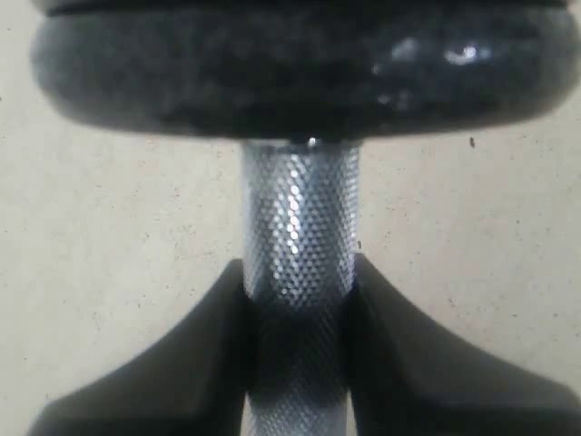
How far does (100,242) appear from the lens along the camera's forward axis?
0.870 ft

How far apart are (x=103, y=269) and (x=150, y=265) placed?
0.109 ft

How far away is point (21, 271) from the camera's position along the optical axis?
28.7 centimetres

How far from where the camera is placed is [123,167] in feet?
0.903

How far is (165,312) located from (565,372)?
0.592 feet

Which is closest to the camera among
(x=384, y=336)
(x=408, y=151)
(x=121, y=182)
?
(x=384, y=336)

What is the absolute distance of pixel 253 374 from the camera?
103mm

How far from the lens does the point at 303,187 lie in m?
0.090

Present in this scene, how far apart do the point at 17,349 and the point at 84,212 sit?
0.298ft

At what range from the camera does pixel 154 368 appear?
7.3cm

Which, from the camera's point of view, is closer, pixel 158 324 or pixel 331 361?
pixel 331 361

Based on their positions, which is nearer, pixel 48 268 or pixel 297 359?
pixel 297 359

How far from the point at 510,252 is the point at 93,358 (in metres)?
0.217

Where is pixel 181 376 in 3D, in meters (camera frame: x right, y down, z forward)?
(-0.017, 0.028, 0.070)

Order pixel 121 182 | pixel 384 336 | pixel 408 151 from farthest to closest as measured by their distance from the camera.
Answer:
pixel 121 182 → pixel 408 151 → pixel 384 336

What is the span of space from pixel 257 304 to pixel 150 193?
0.596 feet

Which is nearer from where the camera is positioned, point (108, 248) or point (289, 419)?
point (289, 419)

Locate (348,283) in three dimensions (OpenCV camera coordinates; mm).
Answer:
(13, 19, 101)

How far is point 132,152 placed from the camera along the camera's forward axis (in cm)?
27.7

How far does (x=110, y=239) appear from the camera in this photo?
0.263 m

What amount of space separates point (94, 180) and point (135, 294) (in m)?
0.081

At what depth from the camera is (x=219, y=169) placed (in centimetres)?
25.2

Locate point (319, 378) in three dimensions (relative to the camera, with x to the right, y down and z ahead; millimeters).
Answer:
(7, 40, 100)
